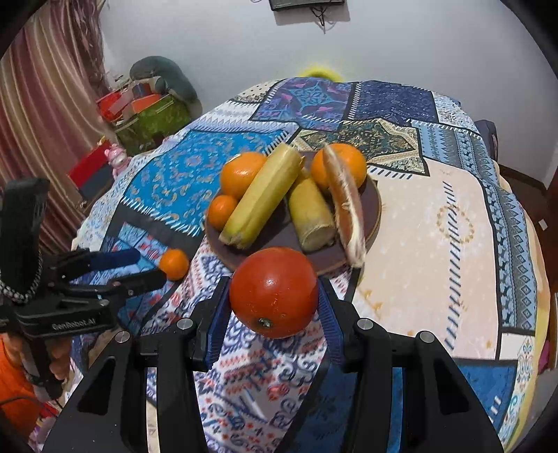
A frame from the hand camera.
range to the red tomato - 9.4cm.
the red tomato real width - 4.4cm.
